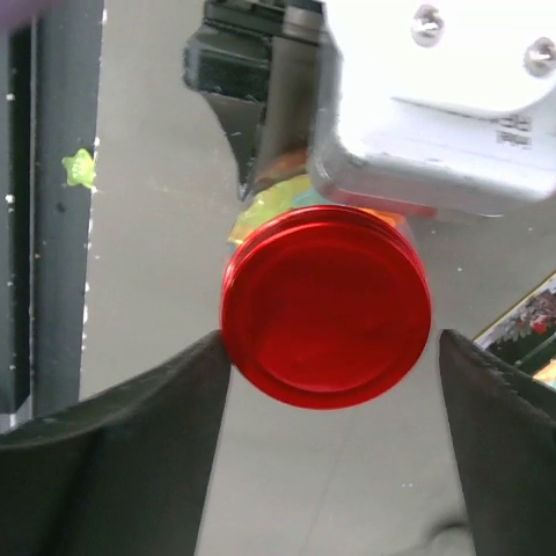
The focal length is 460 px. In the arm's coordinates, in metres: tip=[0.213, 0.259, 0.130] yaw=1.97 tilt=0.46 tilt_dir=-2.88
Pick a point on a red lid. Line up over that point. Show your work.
Red lid: pixel (327, 312)
Spot straight below the gripper: (334, 343)
Offset right in the picture ≈ -0.002 m
Offset up in the picture ≈ 0.017 m
Picture right, in the arm's axes = (cos(yaw), sin(yaw)) = (cos(1.97), sin(1.97)) = (-0.389, 0.921)
Picture up, in the arm's axes = (-sin(yaw), cos(yaw)) = (-0.921, -0.389)
Move = offset right · picture right + offset up · picture up = -0.002 · (-0.389, 0.921) + 0.017 · (-0.921, -0.389) = (-0.015, -0.008) m
Target = tip + move = (0.213, 0.259) + (-0.015, -0.008) = (0.198, 0.251) m
Distance to move = √((-0.015)² + (-0.008)²) = 0.017 m
Lined up before moving (within 0.02 m)? 0.017 < 0.02, so yes
